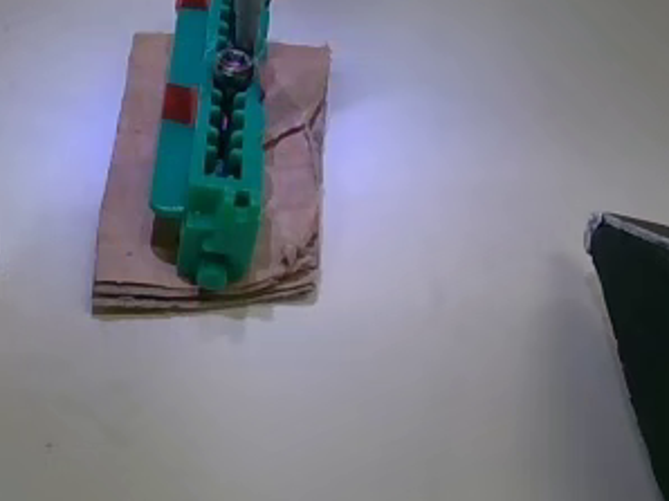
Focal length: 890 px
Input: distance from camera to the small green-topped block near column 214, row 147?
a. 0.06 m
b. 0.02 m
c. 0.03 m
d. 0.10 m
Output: d.
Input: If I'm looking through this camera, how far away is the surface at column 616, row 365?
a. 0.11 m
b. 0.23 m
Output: a.
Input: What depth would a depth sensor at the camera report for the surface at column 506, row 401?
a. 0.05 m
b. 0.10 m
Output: b.
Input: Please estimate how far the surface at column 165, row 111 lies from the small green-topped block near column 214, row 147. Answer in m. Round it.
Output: 0.01 m
